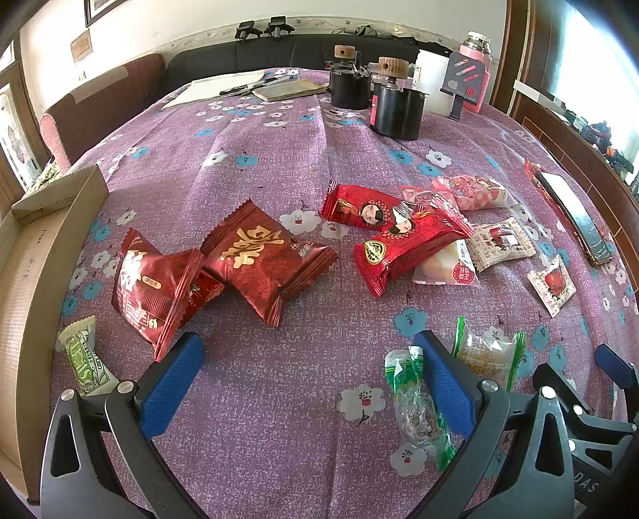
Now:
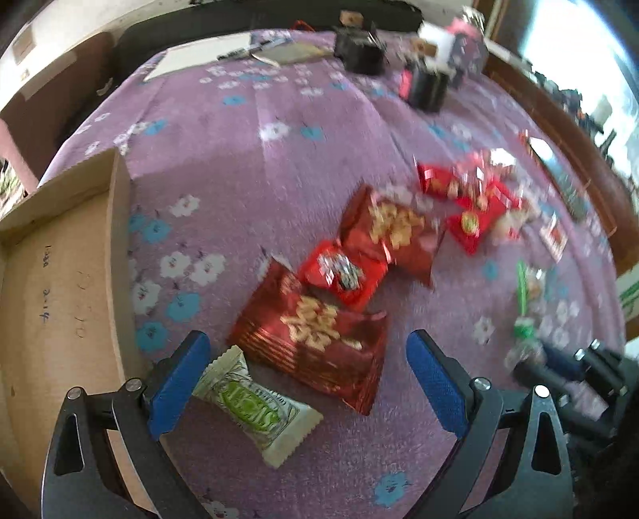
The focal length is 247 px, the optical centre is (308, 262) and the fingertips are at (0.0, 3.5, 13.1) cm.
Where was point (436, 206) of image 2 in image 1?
[351, 233]
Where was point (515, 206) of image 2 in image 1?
[465, 233]
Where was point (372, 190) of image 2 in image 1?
[256, 212]
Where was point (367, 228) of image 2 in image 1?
[225, 248]
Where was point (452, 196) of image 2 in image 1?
[369, 221]
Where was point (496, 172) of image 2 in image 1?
[465, 199]
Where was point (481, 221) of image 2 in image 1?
[391, 250]
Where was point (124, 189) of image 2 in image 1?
[95, 199]
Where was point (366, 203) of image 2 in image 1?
[240, 223]
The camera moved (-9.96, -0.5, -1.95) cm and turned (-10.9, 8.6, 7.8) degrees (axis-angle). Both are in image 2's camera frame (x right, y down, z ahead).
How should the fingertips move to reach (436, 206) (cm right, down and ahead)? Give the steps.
In image 1: (351, 233)
Lens distortion: too large to triangulate
Depth ~ 16.7 cm
Right of the camera ~ 9.8 cm
Down from the camera ~ -4.2 cm
From the fingertips = (right, down, depth) - fingertips = (9.8, -4.2, 16.7) - (0.0, 3.5, 13.1) = (9.8, -7.7, 3.6) cm
Between the fingers? no
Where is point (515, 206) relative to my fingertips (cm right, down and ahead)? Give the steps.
In image 1: (465, 233)
Lens distortion: too large to triangulate
Depth ~ 13.9 cm
Right of the camera ~ 16.4 cm
Down from the camera ~ -4.4 cm
From the fingertips = (right, down, depth) - fingertips = (16.4, -4.4, 13.9) - (0.0, 3.5, 13.1) = (16.4, -7.9, 0.8) cm
Between the fingers? no
